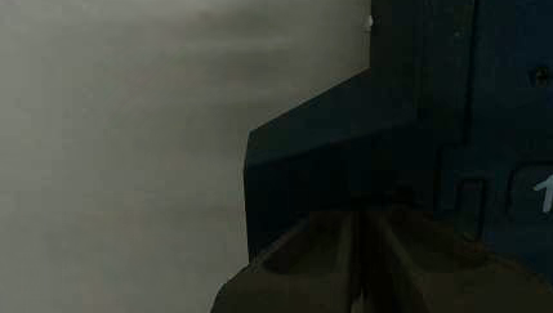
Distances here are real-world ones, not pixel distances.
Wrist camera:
The distance from the spot at (392, 249) to the spot at (500, 304) is 0.026 m.
The z-distance from the camera to the spot at (471, 251) is 0.094 m.
The spot at (392, 249) appears at a camera distance of 0.100 m.
